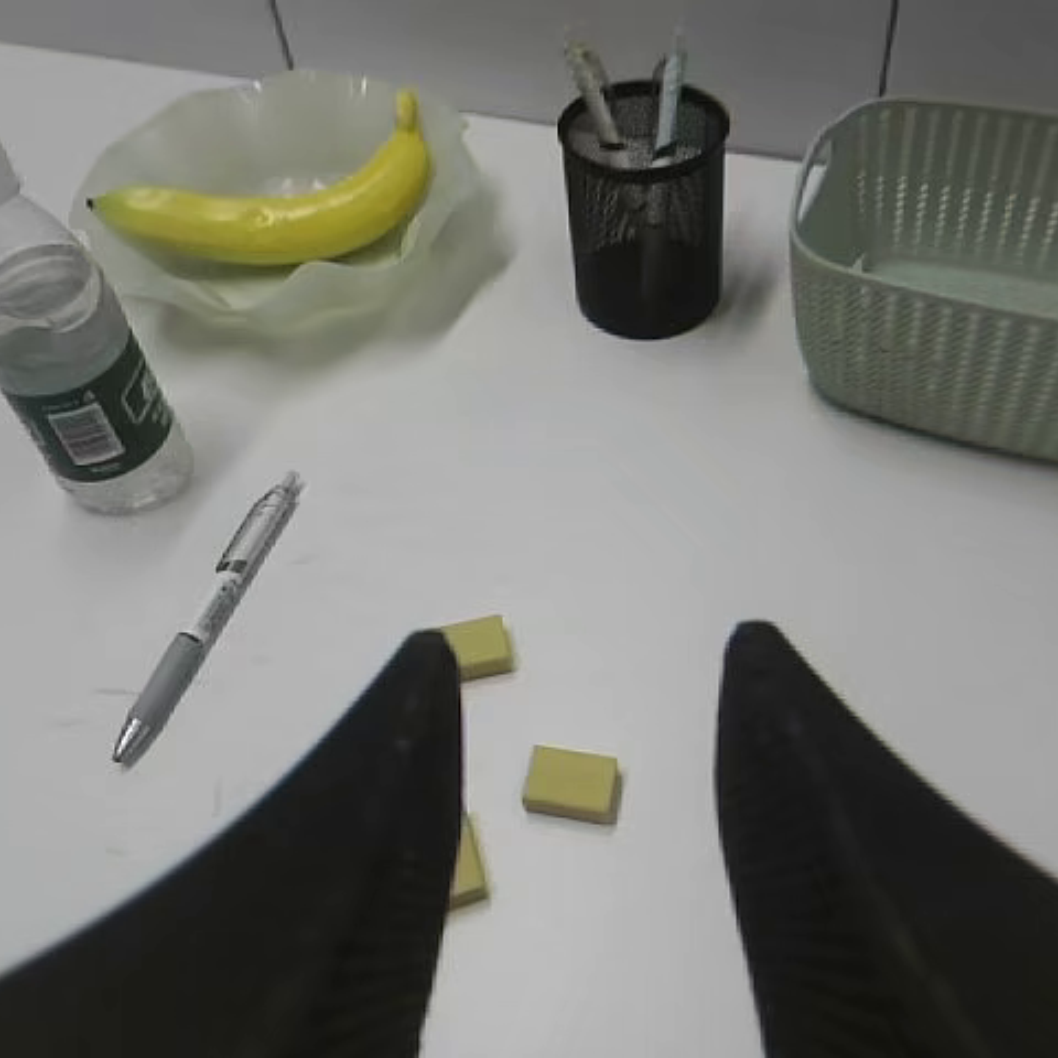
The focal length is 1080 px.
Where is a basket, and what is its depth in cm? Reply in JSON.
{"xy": [1028, 285], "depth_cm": 54.2}
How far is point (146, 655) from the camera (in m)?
0.43
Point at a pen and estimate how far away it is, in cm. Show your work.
Location: (270, 516)
Edge pixels: (120, 761), (294, 472)
Size in pixels = sqrt((294 - 120)^2 + (761 - 472)^2) = 337 px
Real size ≈ 14.1 cm
Depth = focal length * real size / size in pixels = 1080 * 14.1 / 337 = 45.2 cm
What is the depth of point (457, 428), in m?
0.50
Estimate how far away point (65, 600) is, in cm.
45.3
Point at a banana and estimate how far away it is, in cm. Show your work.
Location: (258, 230)
Edge pixels: (159, 246), (427, 153)
Size in pixels = sqrt((427 - 159)^2 + (246 - 153)^2) = 284 px
Real size ≈ 15.2 cm
Depth = focal length * real size / size in pixels = 1080 * 15.2 / 284 = 57.8 cm
